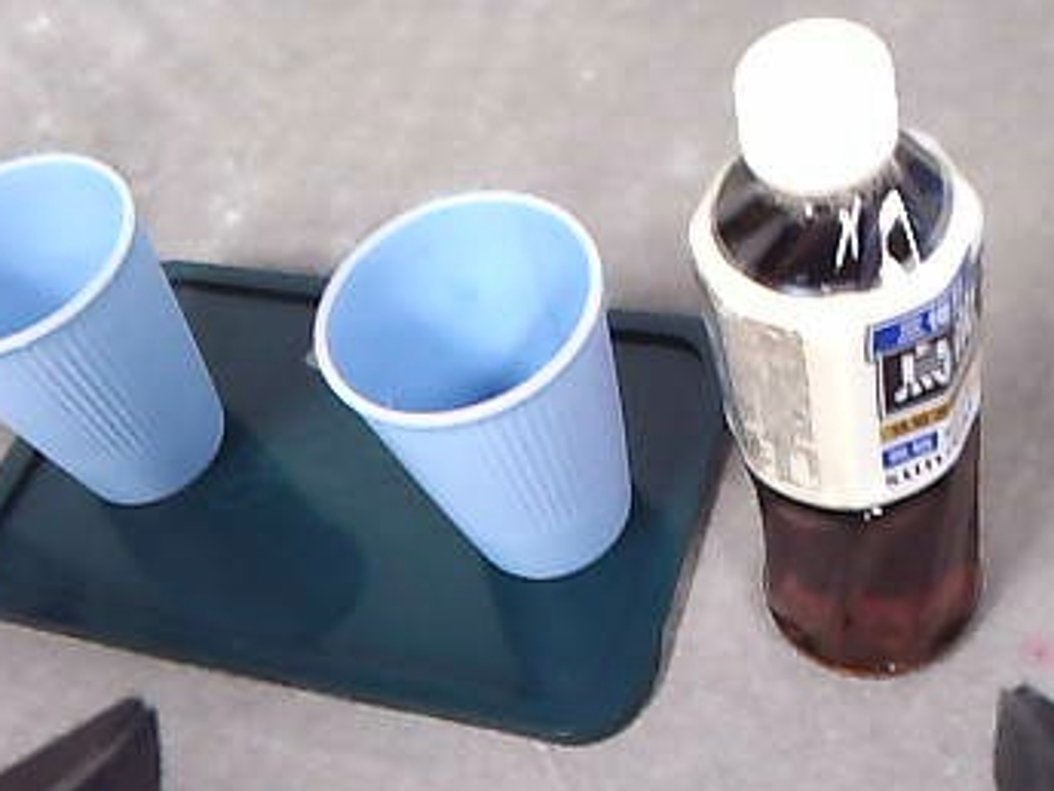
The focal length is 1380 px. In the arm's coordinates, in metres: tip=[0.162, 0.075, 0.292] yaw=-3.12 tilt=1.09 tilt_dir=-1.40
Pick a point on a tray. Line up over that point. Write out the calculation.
Tray: pixel (341, 599)
Going straight down, the gripper lands: below the picture
Offset right in the picture ≈ -0.151 m
Offset up in the picture ≈ 0.188 m
Picture right, in the arm's axes = (cos(yaw), sin(yaw)) = (cos(-3.12), sin(-3.12)) = (-1.000, -0.022)
Picture up, in the arm's axes = (-sin(yaw), cos(yaw)) = (0.022, -1.000)
Move = offset right × picture right + offset up × picture up = -0.151 × (-1.000, -0.022) + 0.188 × (0.022, -1.000) = (0.155, -0.185) m
Target = tip + move = (0.162, 0.075) + (0.155, -0.185) = (0.317, -0.110) m
Distance to move = √(0.155² + (-0.185)²) = 0.241 m
Lined up to begin with (within 0.02 m)? 0.241 ≥ 0.02, so no
